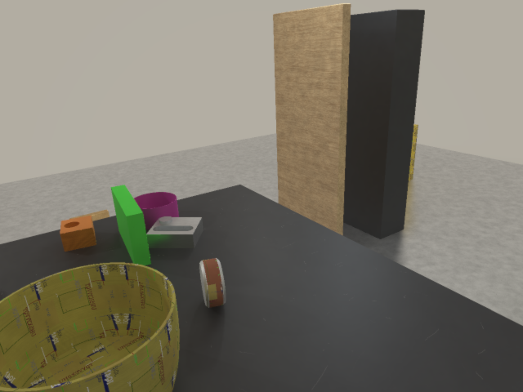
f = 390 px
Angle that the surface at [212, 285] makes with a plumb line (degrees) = 26
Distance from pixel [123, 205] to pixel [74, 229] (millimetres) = 170
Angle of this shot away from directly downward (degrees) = 69
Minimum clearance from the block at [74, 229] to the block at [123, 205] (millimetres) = 59
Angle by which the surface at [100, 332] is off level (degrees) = 74
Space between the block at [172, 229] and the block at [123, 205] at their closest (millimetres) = 11
